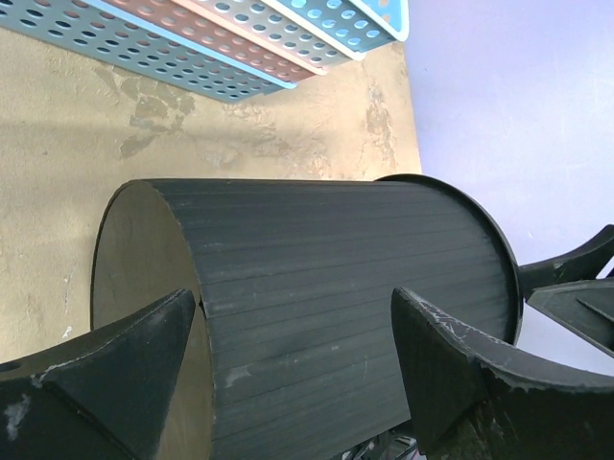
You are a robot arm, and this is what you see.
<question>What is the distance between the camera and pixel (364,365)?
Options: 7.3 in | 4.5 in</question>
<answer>7.3 in</answer>
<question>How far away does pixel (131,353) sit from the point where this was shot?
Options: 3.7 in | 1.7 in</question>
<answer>3.7 in</answer>
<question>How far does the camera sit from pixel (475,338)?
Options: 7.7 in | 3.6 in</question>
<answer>3.6 in</answer>
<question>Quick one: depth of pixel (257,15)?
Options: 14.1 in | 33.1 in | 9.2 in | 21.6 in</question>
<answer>9.2 in</answer>
